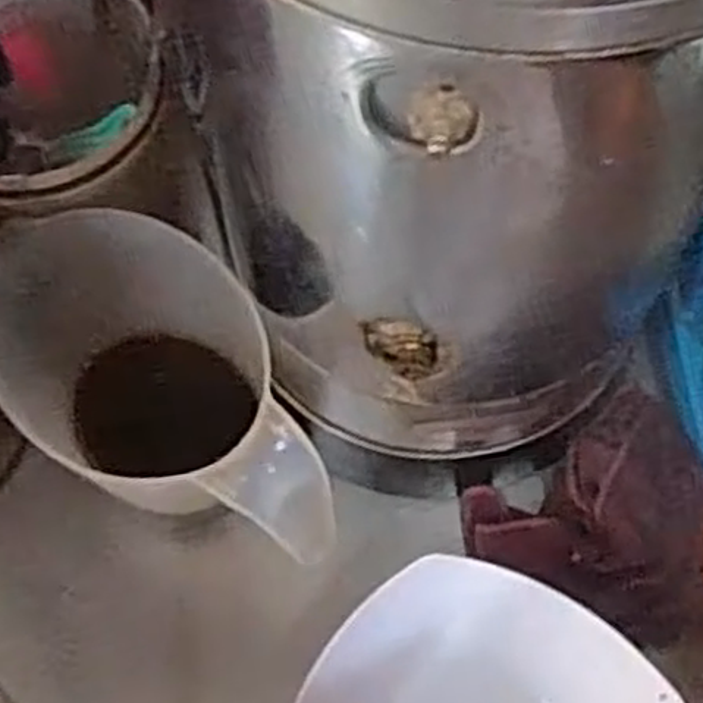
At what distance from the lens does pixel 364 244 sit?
0.406 metres

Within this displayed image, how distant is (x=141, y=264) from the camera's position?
1.945 feet

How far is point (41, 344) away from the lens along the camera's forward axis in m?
0.544

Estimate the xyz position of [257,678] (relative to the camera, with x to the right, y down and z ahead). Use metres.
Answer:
(-0.049, 0.171, 0.564)

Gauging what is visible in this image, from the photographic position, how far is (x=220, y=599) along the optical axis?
57.9cm

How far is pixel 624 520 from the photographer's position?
0.554m

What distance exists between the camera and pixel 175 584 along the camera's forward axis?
584 mm

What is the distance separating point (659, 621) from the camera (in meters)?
0.547

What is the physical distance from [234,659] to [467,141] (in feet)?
1.199

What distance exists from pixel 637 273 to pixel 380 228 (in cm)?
11.1

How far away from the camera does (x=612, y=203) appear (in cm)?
40.1

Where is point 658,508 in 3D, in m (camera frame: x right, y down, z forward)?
(0.160, 0.083, 0.563)

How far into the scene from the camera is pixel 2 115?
20.94 inches

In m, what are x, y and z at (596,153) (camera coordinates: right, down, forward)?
(0.086, -0.069, 0.385)
